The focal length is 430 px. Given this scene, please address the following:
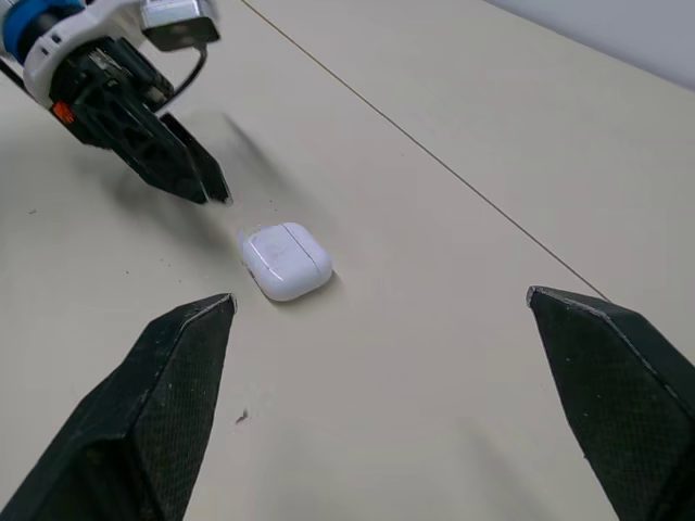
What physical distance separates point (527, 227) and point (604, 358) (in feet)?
0.82

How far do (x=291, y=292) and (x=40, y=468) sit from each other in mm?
188

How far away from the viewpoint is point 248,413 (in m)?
0.20

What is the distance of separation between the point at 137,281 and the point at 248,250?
0.07 m

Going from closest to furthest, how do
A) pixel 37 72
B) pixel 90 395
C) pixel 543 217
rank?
pixel 90 395, pixel 37 72, pixel 543 217

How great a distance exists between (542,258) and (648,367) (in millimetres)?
238

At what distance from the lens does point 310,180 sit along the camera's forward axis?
32.7 cm

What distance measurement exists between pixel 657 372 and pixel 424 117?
1.238 ft

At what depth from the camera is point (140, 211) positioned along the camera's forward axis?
0.961ft

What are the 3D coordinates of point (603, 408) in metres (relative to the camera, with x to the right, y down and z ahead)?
(0.045, 0.026, 0.074)

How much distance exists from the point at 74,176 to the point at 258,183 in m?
0.14

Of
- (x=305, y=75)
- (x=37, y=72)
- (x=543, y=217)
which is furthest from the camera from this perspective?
(x=305, y=75)

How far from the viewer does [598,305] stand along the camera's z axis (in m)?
0.08

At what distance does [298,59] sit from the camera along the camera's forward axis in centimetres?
47.8

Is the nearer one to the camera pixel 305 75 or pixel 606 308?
pixel 606 308

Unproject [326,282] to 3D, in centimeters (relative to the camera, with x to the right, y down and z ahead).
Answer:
(-1.2, 1.2, 25.7)

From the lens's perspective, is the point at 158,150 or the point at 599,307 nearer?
the point at 599,307

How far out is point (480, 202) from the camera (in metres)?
0.33

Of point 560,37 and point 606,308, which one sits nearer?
point 606,308

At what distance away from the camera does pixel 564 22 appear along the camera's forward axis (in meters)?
0.60

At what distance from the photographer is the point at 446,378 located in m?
0.22

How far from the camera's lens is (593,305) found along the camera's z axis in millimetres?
80

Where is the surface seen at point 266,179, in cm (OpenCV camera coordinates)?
(-6.1, -6.3, 32.4)
